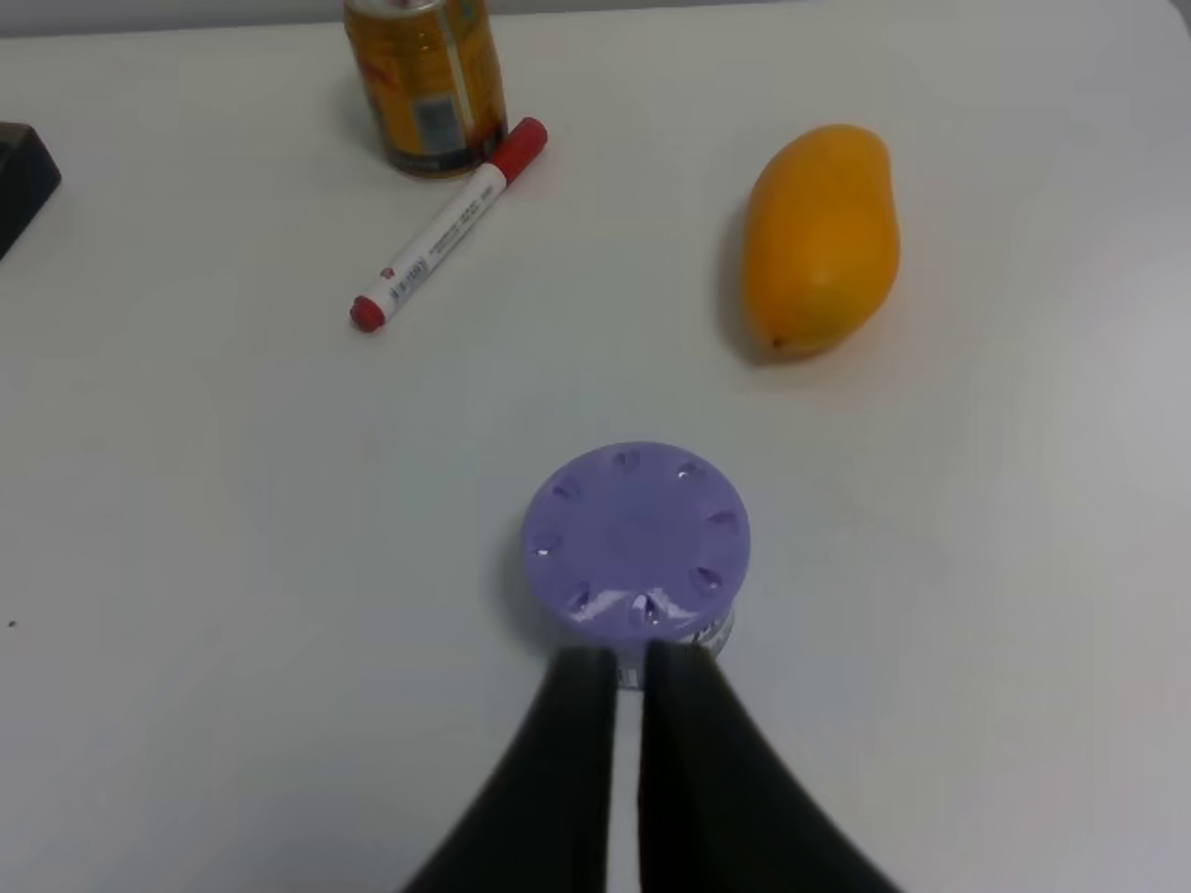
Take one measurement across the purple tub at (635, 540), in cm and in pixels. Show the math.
Real size ≈ 7.3 cm
Opposite edges: (539, 605), (745, 509)
Size in pixels = √((745 - 539)² + (605 - 509)²) = 227 px
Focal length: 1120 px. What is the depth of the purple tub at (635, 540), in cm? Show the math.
Distance from the camera = focal length · real size / size in pixels = 1120 · 7.3 / 227 = 36.0 cm
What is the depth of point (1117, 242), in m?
0.48
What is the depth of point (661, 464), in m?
0.36
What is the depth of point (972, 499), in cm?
41.5
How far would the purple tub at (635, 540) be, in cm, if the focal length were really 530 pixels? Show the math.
Distance from the camera = focal length · real size / size in pixels = 530 · 7.3 / 227 = 17.0 cm
